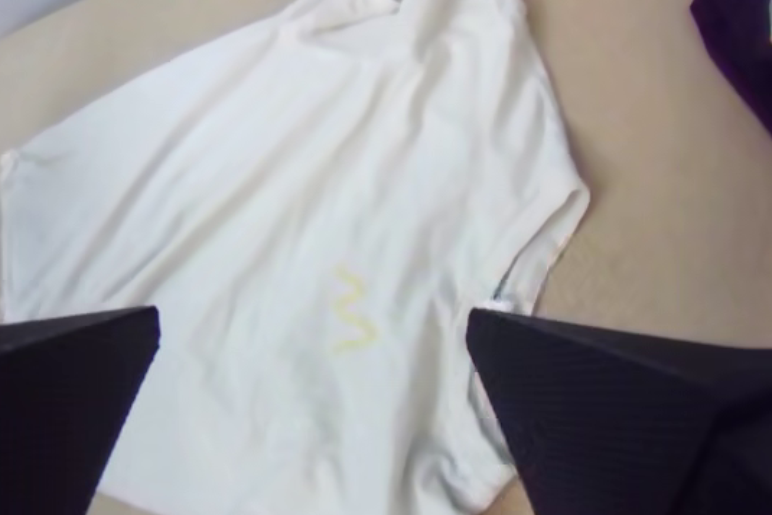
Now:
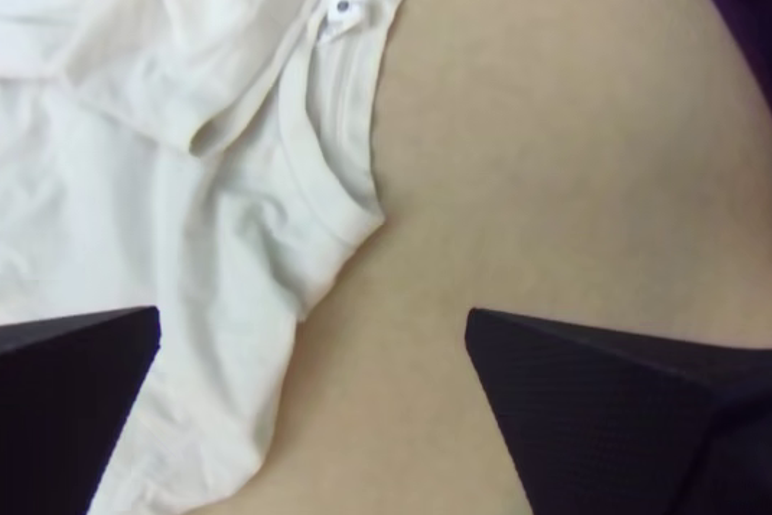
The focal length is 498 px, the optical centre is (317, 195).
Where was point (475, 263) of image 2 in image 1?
hidden
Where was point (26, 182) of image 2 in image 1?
[231, 354]
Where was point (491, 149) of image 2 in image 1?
[573, 299]
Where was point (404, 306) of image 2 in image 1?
hidden
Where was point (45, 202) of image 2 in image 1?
[248, 369]
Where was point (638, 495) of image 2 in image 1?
on the gripper
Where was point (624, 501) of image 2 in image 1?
on the gripper
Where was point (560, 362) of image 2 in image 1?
on the gripper
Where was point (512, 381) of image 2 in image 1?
on the gripper
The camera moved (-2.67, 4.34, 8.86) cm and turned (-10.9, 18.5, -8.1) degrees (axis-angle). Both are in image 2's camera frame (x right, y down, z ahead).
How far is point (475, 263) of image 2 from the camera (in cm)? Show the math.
Match in image 1: hidden, so can't triangulate
Depth by eye ≈ 21.7 cm
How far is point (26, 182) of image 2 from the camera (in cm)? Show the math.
Match in image 1: (231, 354)
Lens distortion: too large to triangulate
Depth by eye ≈ 24.6 cm
